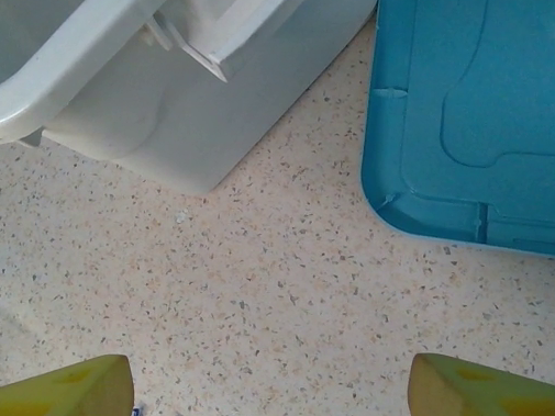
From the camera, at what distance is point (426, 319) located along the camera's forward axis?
9.39 inches

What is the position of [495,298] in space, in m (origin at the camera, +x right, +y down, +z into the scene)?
(0.118, 0.049, 0.234)

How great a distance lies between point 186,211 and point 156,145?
9.8cm

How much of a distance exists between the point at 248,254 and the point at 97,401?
19.6cm

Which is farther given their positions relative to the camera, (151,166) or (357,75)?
(357,75)

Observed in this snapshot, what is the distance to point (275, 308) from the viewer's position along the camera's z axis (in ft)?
0.844

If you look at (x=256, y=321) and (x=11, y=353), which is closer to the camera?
(x=256, y=321)

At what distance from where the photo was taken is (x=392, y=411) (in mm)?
230

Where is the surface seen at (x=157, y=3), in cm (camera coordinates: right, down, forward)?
(-3.4, -5.8, 12.1)

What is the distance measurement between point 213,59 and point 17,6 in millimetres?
348

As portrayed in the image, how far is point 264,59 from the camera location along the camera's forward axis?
0.687ft

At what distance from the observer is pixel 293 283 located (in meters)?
0.259

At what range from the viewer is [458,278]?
241 mm

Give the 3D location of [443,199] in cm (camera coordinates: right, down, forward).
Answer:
(9.5, -0.5, 24.9)

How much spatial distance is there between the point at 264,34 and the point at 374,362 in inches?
7.29

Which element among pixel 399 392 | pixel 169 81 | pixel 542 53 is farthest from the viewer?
pixel 542 53

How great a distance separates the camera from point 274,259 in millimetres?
265

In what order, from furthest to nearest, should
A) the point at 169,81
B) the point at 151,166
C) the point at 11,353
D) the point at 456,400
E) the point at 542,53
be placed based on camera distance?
the point at 11,353 > the point at 542,53 > the point at 151,166 > the point at 169,81 > the point at 456,400

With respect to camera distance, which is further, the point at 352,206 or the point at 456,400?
the point at 352,206

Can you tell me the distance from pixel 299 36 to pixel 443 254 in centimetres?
14.3

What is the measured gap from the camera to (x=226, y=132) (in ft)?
0.771

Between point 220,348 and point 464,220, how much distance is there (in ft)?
0.526

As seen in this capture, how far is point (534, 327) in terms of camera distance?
8.94 inches
